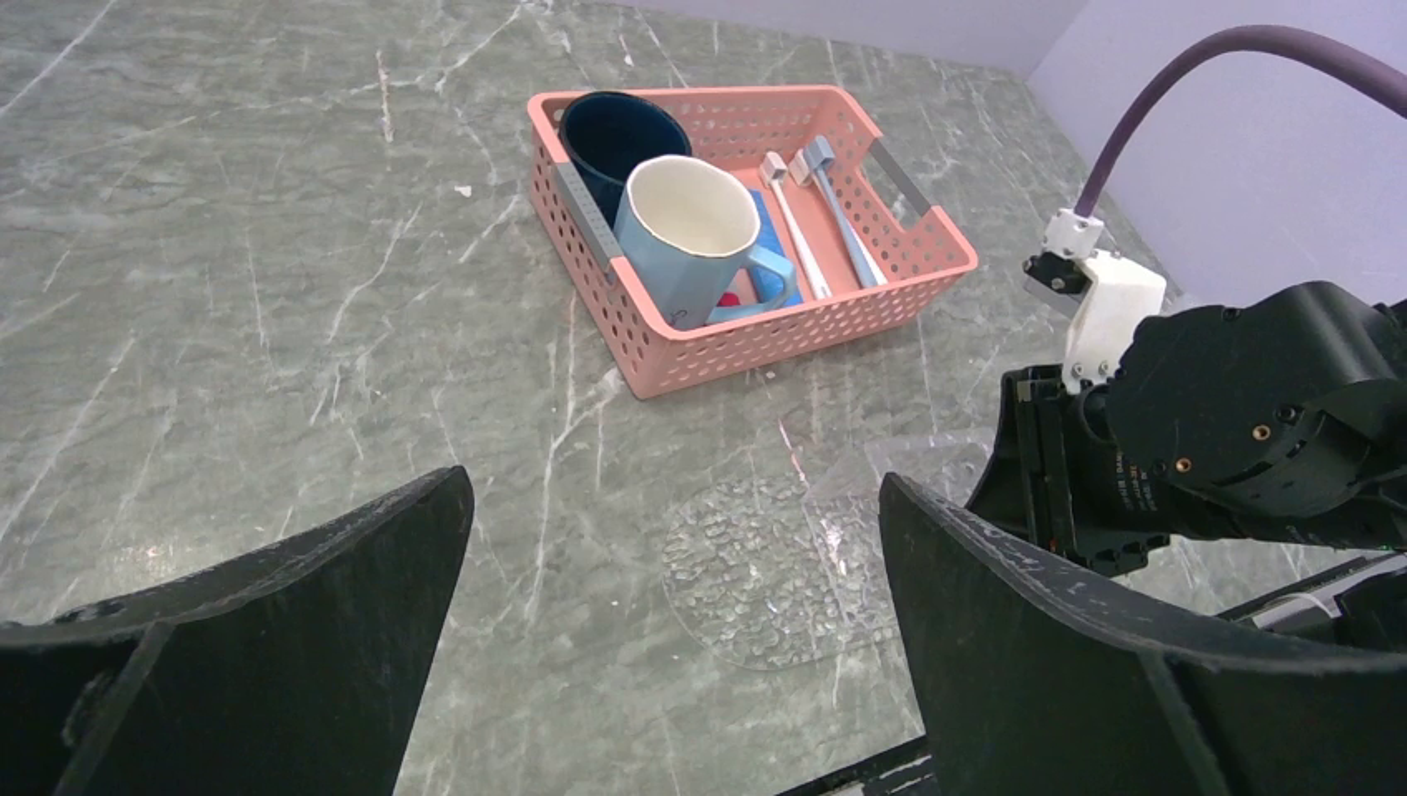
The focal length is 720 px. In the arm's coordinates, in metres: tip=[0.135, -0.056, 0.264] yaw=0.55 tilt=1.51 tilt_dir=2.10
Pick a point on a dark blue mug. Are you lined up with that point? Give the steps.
Dark blue mug: at (618, 131)
Where the gripper would land, going straight down: (496, 723)
Error right in the image: about 0.009 m
Error up in the image: about 0.377 m
Image right, in the arm's axes = (cos(yaw), sin(yaw)) = (cos(0.55), sin(0.55)) = (0.853, 0.523)
Image up, in the arm's axes = (-sin(yaw), cos(yaw)) = (-0.523, 0.853)
Move = error right * image right + error up * image up = 0.009 * (0.853, 0.523) + 0.377 * (-0.523, 0.853) = (-0.189, 0.326) m
Goal = tip + move = (0.135, -0.056) + (-0.189, 0.326) = (-0.054, 0.270) m
Distance to move = sqrt((-0.189)^2 + 0.326^2) = 0.377 m
Lined up (within 0.02 m)? 0.377 >= 0.02, so no
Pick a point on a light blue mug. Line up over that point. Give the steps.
Light blue mug: at (686, 219)
Where the gripper would land, going straight down: (496, 723)
Error right in the image: about 0.056 m
Error up in the image: about 0.283 m
Image right, in the arm's axes = (cos(yaw), sin(yaw)) = (cos(0.55), sin(0.55)) = (0.853, 0.523)
Image up, in the arm's axes = (-sin(yaw), cos(yaw)) = (-0.523, 0.853)
Move = error right * image right + error up * image up = 0.056 * (0.853, 0.523) + 0.283 * (-0.523, 0.853) = (-0.100, 0.271) m
Goal = tip + move = (0.135, -0.056) + (-0.100, 0.271) = (0.035, 0.215) m
Distance to move = sqrt((-0.100)^2 + 0.271^2) = 0.289 m
Already lined up (within 0.02 m)? 0.289 >= 0.02, so no
